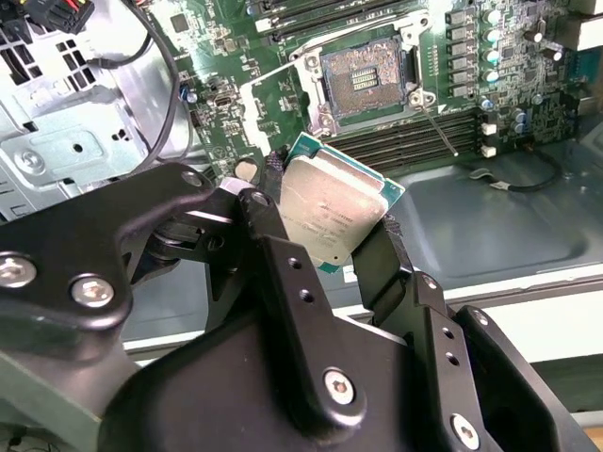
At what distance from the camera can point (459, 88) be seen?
0.926 feet

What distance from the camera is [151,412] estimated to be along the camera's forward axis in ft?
0.176

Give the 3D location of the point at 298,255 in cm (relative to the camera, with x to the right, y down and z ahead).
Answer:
(0.0, 0.8, 9.3)

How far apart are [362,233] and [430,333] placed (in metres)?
0.064

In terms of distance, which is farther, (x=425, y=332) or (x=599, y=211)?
(x=599, y=211)

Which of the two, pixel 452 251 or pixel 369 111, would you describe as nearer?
pixel 452 251

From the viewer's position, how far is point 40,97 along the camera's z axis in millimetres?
236

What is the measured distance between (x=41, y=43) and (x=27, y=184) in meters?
0.094

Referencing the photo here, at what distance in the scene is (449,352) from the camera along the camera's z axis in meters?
0.089

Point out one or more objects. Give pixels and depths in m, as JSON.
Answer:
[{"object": "cpu", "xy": [332, 207], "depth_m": 0.148}]

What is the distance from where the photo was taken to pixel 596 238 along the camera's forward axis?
0.226 m

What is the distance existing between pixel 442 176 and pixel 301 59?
0.508 feet

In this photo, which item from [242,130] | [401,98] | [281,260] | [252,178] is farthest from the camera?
[252,178]

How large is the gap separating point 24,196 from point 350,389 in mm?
282

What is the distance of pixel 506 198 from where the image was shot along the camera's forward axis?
27.8 centimetres

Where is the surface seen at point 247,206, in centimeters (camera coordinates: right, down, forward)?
(-1.6, -0.5, 11.1)

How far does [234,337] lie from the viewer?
0.072 meters

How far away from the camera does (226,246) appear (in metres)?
0.116
